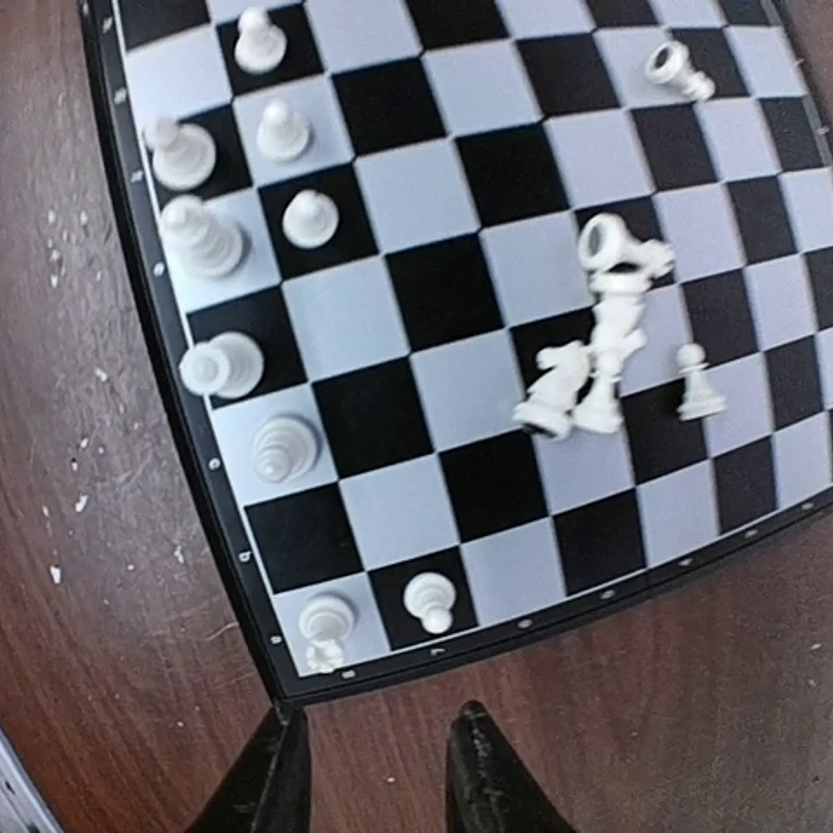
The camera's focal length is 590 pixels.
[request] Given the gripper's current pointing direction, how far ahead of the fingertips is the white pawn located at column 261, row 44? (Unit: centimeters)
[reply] 12.9 centimeters
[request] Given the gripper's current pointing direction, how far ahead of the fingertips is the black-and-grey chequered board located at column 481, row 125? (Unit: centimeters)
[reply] 13.1 centimeters
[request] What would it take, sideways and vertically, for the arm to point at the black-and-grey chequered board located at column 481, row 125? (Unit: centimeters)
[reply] 3.4 centimeters right and 10.2 centimeters up
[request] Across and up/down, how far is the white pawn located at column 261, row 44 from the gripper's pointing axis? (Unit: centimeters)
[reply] 3.6 centimeters left and 12.9 centimeters up
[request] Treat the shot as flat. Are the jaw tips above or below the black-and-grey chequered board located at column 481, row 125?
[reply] below
